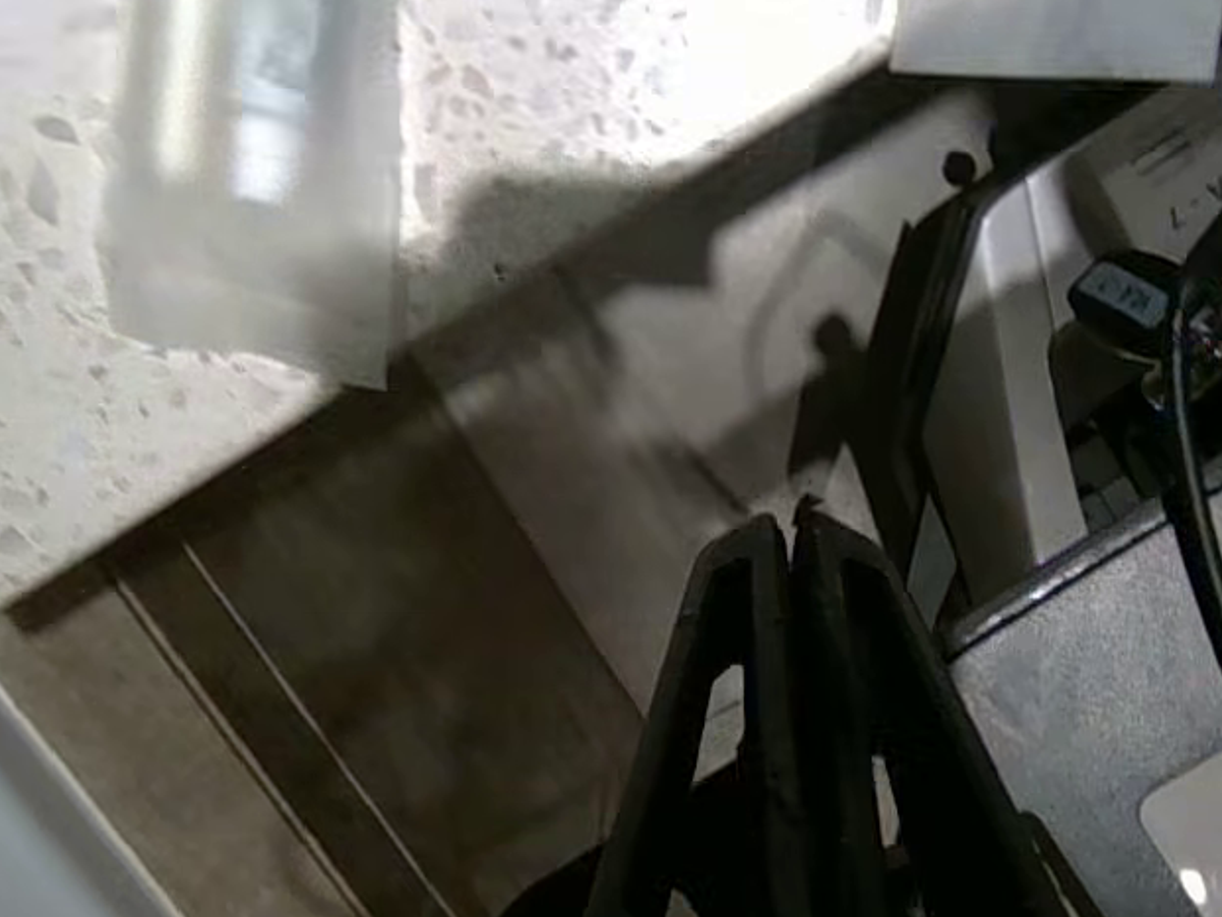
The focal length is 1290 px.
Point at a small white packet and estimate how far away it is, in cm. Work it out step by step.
Location: (258, 119)
Edge pixels: (116, 129), (399, 143)
Apparent size = sqrt((399 - 116)**2 + (143 - 129)**2) = 283 px
True size ~ 3.9 cm
Depth = focal length * true size / apparent size = 1290 * 3.9 / 283 = 17.8 cm
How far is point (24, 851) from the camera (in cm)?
48.4
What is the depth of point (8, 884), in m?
0.486
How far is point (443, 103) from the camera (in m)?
0.175
